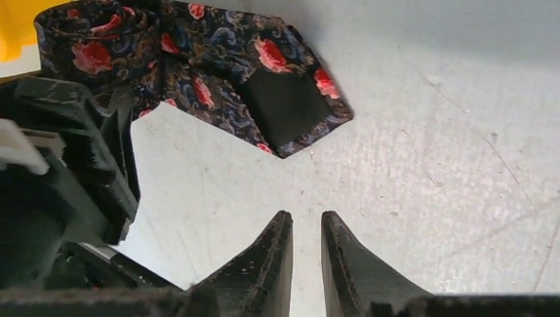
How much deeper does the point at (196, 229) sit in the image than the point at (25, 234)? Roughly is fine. about 19 cm
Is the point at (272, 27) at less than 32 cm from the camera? yep
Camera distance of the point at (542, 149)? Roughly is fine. about 17 cm
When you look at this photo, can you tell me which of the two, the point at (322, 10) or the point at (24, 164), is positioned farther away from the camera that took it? the point at (322, 10)
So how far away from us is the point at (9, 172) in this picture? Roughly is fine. about 15 cm
